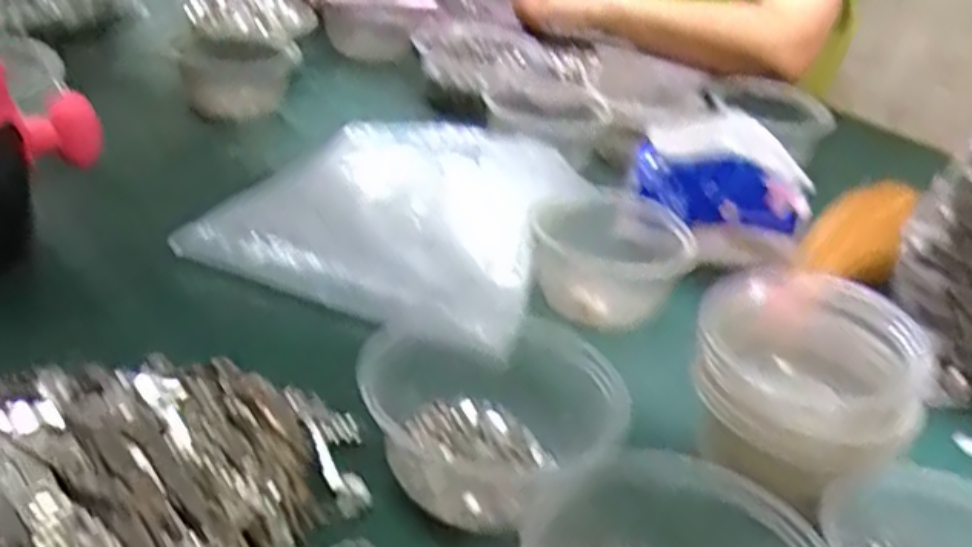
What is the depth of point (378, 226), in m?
0.704
